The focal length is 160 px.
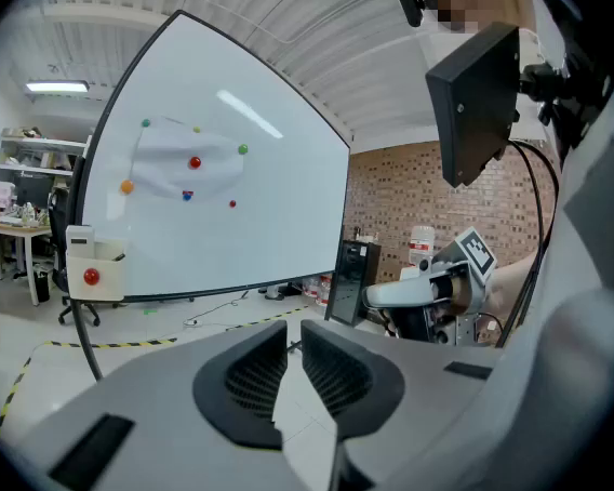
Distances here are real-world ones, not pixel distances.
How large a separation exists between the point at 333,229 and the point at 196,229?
0.861 meters

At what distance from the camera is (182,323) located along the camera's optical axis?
1333mm

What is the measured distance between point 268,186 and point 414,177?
2.229 m

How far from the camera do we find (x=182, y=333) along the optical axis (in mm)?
1203

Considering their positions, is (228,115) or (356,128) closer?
(228,115)

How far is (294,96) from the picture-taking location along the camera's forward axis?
626 mm

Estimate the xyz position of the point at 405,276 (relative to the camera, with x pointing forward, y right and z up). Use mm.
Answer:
(1707, 1119, -360)

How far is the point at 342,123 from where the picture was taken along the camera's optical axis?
243.6cm

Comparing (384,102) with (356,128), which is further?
(356,128)

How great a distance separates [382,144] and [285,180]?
7.974 feet

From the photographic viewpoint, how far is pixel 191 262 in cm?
43.2

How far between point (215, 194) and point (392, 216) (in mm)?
2314

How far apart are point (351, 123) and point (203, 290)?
10.644 ft

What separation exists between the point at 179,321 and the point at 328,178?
1942 millimetres

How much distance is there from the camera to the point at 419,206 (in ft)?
6.306

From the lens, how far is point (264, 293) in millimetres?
2729

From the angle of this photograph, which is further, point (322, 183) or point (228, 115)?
point (322, 183)

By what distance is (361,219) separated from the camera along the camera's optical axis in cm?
253.8

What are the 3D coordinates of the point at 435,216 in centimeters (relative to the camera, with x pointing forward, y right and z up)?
(179.3, 164.8, 33.9)

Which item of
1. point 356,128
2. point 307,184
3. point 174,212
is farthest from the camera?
point 356,128

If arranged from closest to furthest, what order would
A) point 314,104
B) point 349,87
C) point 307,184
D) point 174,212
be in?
1. point 174,212
2. point 307,184
3. point 349,87
4. point 314,104

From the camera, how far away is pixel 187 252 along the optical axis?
418 mm

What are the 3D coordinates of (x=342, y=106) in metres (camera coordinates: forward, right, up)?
(2.015, 0.583, 2.143)
